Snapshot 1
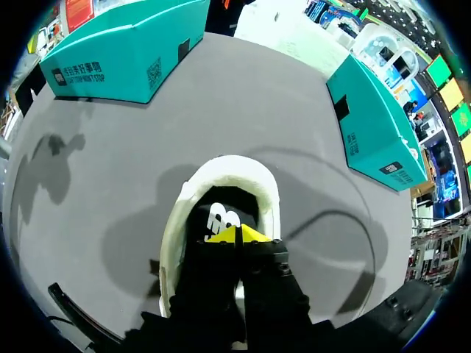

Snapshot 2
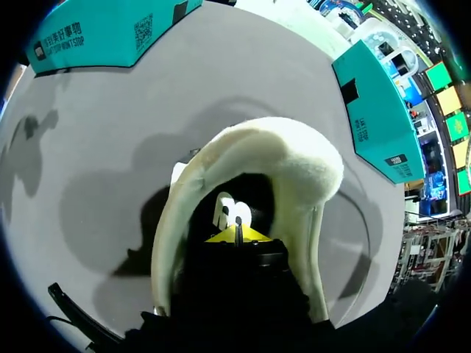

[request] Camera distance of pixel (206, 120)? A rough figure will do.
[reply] 6in
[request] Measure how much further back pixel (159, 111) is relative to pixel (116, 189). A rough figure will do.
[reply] 1in
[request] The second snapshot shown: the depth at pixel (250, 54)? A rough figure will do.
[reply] 8in
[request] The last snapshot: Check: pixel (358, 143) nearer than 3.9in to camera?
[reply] nope
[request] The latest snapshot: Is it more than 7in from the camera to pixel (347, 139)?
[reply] yep
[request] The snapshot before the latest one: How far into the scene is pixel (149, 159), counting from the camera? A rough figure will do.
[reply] 7in
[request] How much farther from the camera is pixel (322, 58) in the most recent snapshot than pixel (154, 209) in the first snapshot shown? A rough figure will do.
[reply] 6in
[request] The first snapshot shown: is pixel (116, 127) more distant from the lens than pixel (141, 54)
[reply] yep
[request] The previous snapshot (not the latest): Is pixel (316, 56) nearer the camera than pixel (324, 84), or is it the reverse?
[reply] pixel (324, 84)
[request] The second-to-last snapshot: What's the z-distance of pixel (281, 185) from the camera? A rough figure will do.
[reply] 9in
